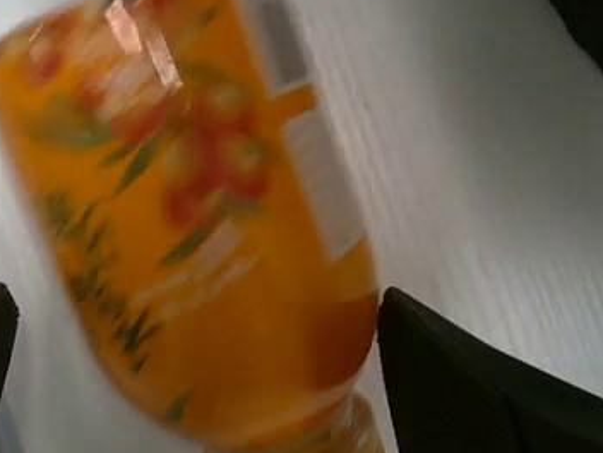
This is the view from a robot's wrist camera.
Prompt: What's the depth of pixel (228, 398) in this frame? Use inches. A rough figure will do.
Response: roughly 5 inches

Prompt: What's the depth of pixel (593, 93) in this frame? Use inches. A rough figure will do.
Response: roughly 7 inches

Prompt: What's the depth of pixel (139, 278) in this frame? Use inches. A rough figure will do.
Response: roughly 4 inches

